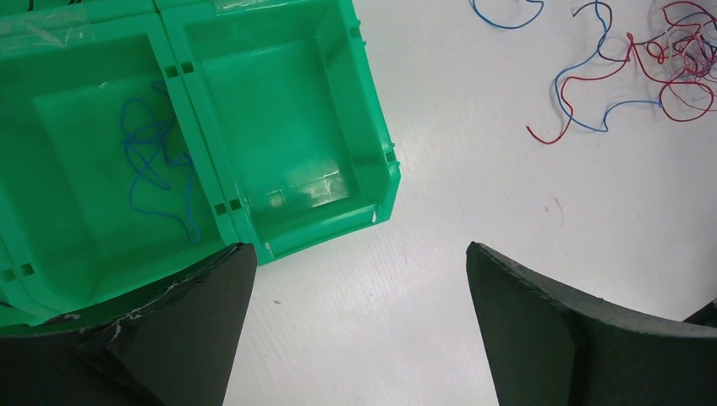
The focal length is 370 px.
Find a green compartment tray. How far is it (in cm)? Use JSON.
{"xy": [272, 59], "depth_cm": 30.9}
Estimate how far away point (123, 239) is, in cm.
29.0
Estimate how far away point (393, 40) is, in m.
0.348
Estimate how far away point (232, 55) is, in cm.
29.7
